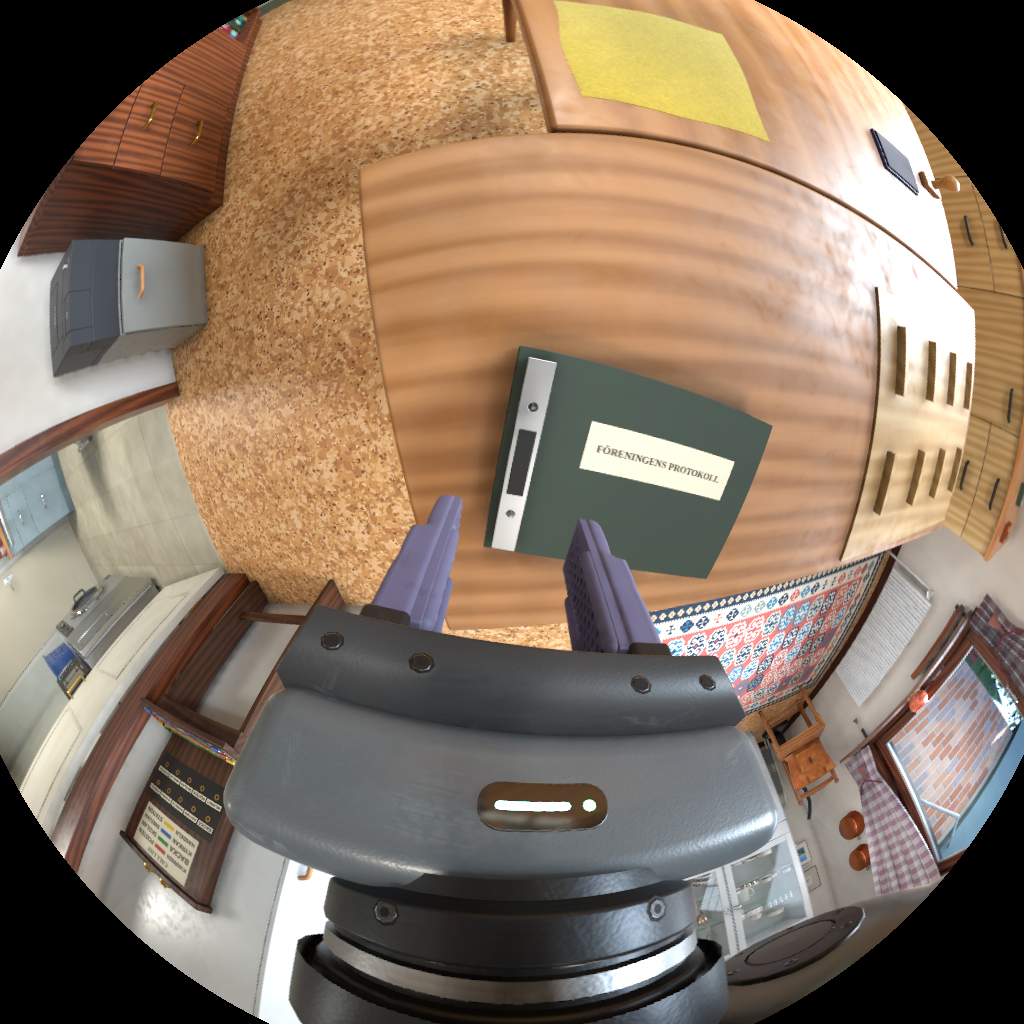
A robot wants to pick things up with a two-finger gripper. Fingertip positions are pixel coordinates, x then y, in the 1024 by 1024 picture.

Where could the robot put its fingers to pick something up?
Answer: [[492, 454], [548, 464]]

